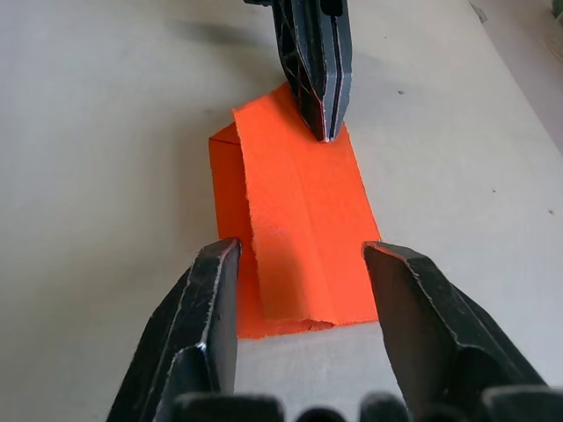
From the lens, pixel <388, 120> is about seven inches away.
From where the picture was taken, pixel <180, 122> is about five inches away.
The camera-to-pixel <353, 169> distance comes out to six inches.
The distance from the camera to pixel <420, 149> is eight inches.
